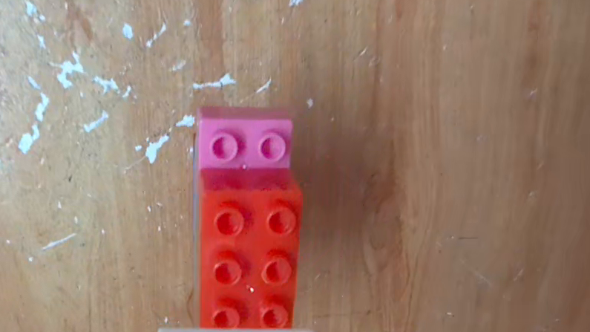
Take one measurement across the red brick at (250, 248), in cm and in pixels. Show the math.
Physical size ≈ 3.2 cm
Edge pixels: (199, 248), (297, 248)
Size in the image = 297 - 199 = 98 px
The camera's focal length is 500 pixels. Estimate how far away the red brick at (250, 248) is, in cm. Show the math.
Depth = focal length × physical size / size in the image = 500 × 3.2 / 98 = 16.3 cm
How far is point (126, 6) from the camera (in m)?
0.244
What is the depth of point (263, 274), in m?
0.161
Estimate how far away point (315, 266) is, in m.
0.298
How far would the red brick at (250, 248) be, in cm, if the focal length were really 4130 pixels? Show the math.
Depth = focal length × physical size / size in the image = 4130 × 3.2 / 98 = 134.9 cm
